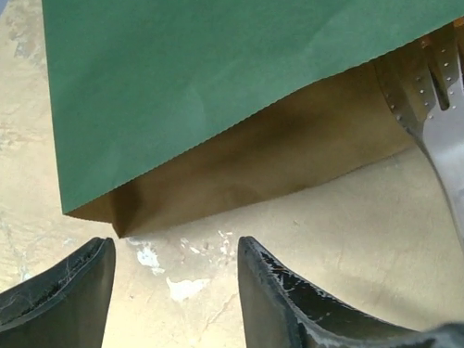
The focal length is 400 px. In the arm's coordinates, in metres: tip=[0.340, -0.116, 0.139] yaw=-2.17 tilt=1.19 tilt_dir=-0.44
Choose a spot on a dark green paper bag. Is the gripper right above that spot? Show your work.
Dark green paper bag: at (198, 36)
Where the gripper would land: (252, 273)
Error right in the image ≈ 0.003 m
Error up in the image ≈ 0.106 m
Image right, in the arm's axes = (cos(yaw), sin(yaw)) = (cos(-2.17), sin(-2.17)) = (-0.564, -0.826)
Image up, in the arm's axes = (-sin(yaw), cos(yaw)) = (0.826, -0.564)
Move = error right × image right + error up × image up = 0.003 × (-0.564, -0.826) + 0.106 × (0.826, -0.564) = (0.086, -0.062) m
New position = tip + move = (0.340, -0.116) + (0.086, -0.062) = (0.426, -0.178) m
Distance to move = √(0.086² + (-0.062)²) = 0.106 m
Lined up (within 0.02 m)? 0.106 ≥ 0.02, so no
